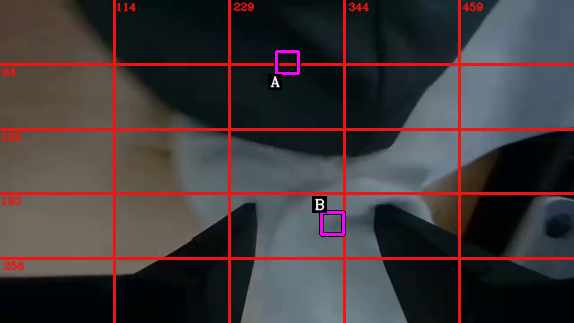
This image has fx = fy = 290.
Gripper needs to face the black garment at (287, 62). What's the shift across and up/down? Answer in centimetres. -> 1.1 cm to the left and 5.3 cm up
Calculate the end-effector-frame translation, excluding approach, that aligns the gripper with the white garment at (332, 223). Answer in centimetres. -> 0.6 cm to the right and 0.7 cm down
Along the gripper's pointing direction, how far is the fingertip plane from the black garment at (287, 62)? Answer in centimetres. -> 0.8 cm
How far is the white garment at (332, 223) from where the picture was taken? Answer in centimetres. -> 11.4 cm
